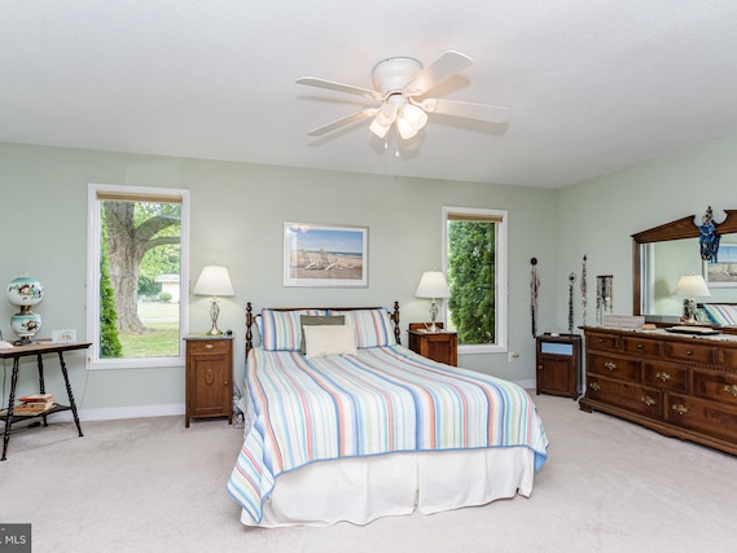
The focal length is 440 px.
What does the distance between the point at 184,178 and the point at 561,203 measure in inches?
179

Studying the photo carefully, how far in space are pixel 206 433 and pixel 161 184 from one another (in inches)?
96.0

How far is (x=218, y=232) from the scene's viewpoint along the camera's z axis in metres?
4.51

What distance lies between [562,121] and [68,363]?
4.85 m

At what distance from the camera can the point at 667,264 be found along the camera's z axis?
438 cm

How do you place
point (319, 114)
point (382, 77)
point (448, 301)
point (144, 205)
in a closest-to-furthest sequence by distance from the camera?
point (382, 77), point (319, 114), point (144, 205), point (448, 301)

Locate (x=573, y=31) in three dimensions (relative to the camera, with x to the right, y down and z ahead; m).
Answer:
(1.05, -1.25, 2.30)

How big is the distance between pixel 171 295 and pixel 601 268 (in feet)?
15.6

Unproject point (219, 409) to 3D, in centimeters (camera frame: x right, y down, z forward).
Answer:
(-136, 122, 399)

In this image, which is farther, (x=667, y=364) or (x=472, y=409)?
(x=667, y=364)

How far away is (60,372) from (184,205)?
6.41ft

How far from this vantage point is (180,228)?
4.47 m

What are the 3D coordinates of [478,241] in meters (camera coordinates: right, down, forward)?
(1.38, -0.44, 5.60)

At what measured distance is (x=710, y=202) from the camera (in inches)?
157

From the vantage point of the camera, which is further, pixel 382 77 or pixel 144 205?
pixel 144 205

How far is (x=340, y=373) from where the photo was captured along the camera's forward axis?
3134mm

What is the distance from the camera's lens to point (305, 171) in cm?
481

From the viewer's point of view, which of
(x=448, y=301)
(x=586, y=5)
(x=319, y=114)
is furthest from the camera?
(x=448, y=301)

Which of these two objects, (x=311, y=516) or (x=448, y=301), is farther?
(x=448, y=301)

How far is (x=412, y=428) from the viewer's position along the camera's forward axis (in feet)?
8.03

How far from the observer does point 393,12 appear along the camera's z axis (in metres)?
2.10

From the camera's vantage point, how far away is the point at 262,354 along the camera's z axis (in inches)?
156

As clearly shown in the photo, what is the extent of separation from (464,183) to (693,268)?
2461 mm
